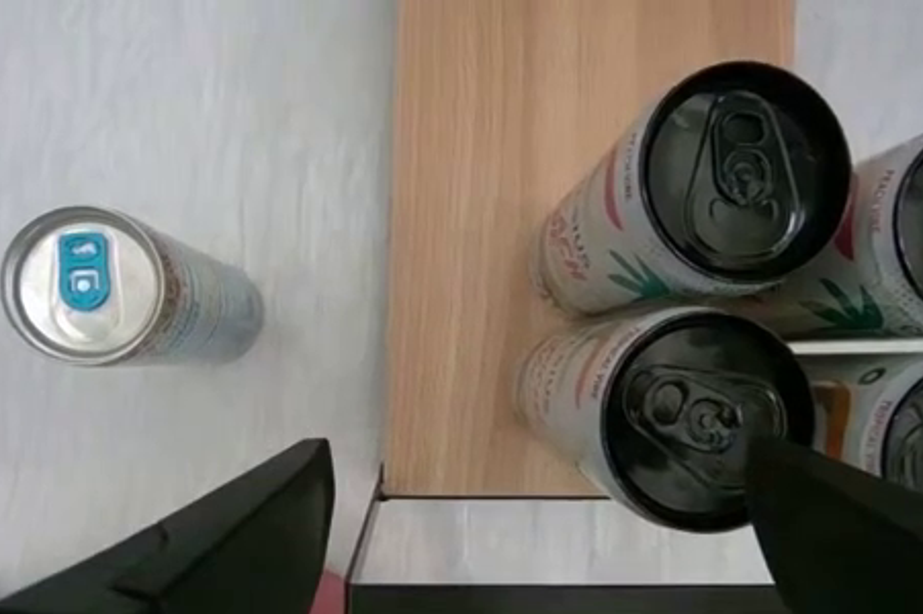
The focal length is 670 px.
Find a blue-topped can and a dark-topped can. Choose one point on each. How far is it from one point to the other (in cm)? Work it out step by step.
Blue-topped can: at (117, 297), depth ≈ 21.2 cm
Dark-topped can: at (705, 211), depth ≈ 16.2 cm
Gap across the image ≈ 17.2 cm
Depth gap = 21.2 - 16.2 = 5.0 cm
Straight-line distance = √(gap across the image² + depth gap²) = √(17.2² + 5.0²) = 17.9 cm
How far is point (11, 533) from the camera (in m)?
0.337
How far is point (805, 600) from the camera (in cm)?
9.3
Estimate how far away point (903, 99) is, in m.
0.376
